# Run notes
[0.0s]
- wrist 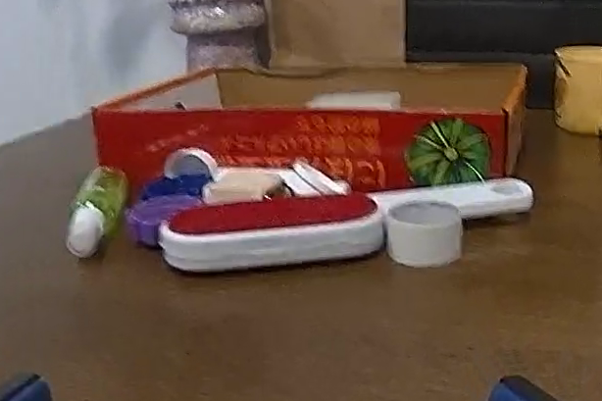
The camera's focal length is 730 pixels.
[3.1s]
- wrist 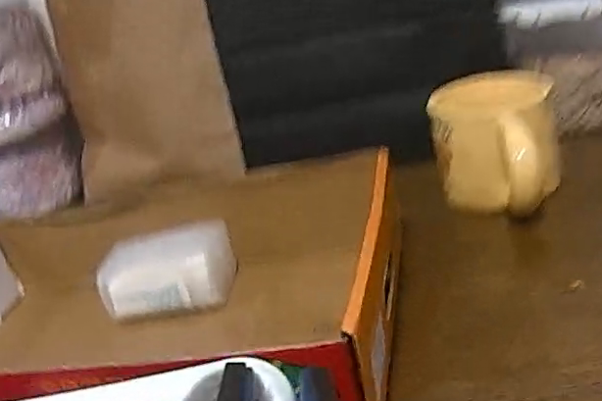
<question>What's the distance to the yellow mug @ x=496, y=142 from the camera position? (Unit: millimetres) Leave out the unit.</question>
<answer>486</answer>
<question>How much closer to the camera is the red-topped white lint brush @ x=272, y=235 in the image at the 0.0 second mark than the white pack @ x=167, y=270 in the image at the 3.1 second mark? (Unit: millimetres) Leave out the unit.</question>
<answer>65</answer>
